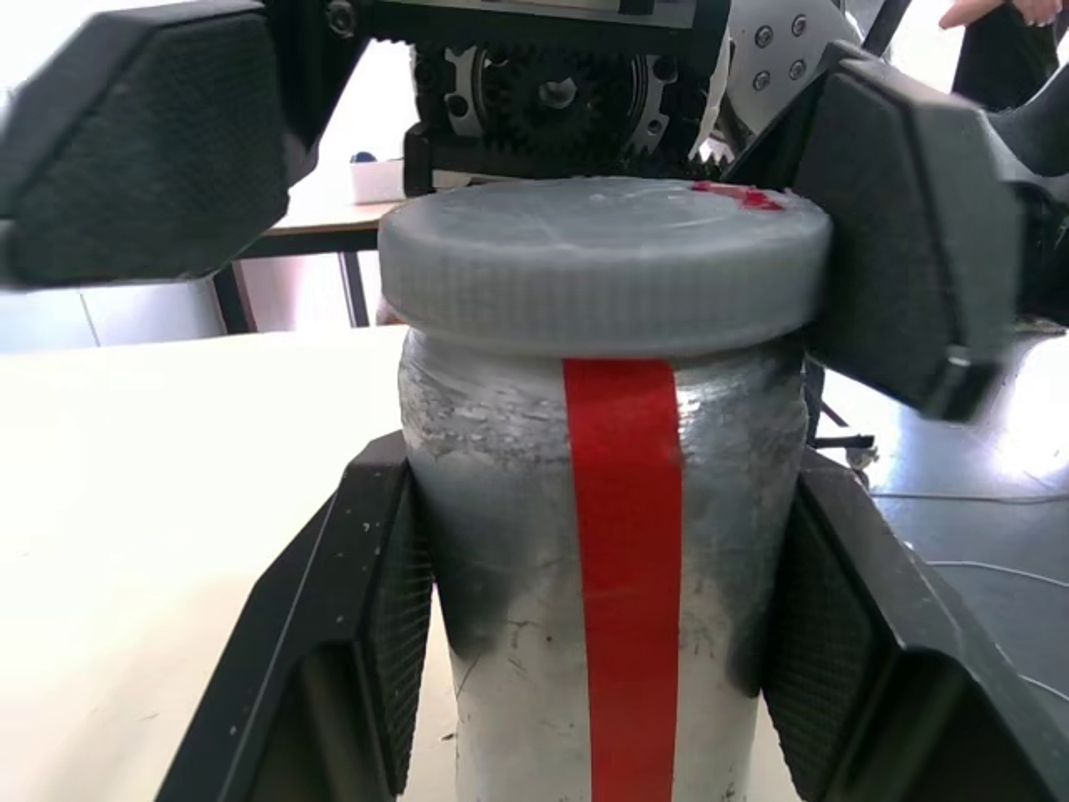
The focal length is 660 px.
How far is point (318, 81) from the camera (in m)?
0.095
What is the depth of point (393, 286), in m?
0.067
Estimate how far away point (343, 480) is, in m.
0.077
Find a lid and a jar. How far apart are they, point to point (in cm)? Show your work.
Lid: pixel (605, 258), depth ≈ 5.6 cm
Jar: pixel (610, 553), depth ≈ 6.4 cm
Offset in the image plane ≈ 2.7 cm
Depth offset = 6.4 − 5.6 = 0.8 cm
Total distance = √(offset in the image plane² + depth offset²) = √(2.7² + 0.8²) = 2.8 cm
